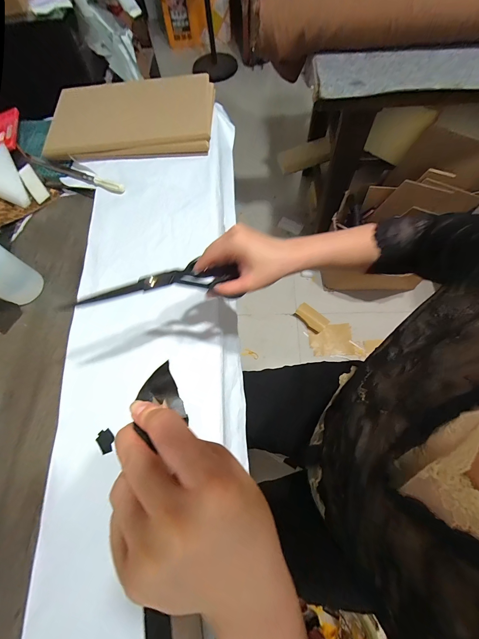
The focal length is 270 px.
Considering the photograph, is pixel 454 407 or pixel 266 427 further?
pixel 266 427

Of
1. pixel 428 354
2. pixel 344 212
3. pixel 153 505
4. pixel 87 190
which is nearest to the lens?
pixel 153 505

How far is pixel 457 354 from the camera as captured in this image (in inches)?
8.64

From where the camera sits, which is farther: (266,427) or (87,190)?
(87,190)

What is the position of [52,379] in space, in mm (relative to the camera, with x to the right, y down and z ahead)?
(-324, 106, 455)

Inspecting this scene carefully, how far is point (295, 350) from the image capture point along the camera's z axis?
1179mm

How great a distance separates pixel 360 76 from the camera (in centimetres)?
68.7

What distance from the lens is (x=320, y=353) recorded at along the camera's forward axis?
115.3cm

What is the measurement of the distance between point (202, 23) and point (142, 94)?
2.005 m

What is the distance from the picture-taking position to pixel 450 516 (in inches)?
7.12

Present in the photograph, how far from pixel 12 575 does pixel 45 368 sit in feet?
0.922

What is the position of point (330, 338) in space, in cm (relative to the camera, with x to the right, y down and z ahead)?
(40.2, 8.8, 117.7)

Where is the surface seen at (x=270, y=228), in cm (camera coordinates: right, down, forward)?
(17.8, -52.5, 156.5)

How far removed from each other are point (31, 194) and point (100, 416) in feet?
1.743

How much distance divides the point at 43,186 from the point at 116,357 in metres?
0.453

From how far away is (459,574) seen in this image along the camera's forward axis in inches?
6.60

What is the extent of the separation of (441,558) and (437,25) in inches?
45.78

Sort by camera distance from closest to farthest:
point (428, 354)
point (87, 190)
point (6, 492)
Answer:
point (428, 354), point (6, 492), point (87, 190)

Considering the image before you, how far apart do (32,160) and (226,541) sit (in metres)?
0.898

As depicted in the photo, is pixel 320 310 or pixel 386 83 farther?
pixel 320 310

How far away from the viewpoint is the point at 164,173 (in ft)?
2.042

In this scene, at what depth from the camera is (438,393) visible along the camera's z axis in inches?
8.68

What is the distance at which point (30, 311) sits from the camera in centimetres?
50.2
